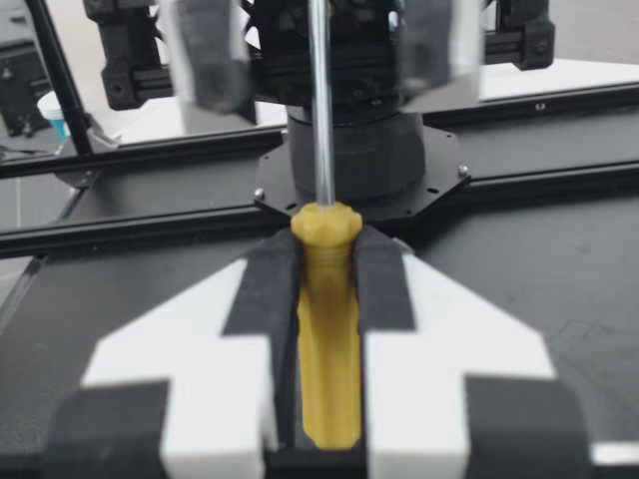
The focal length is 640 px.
Which lies at the greater depth: the spot at pixel column 629, row 367 or the spot at pixel column 36, row 123?
=> spot at pixel column 36, row 123
Which lies at the greater depth: the spot at pixel column 598, row 82 or the spot at pixel column 15, row 117?
=> spot at pixel column 15, row 117
Which lies at the greater depth: the spot at pixel column 47, row 32 or the spot at pixel column 510, row 313?
=> spot at pixel column 47, row 32
Depth reading at the spot at pixel column 246, row 142, in inches? Digits only.
=> 30.3
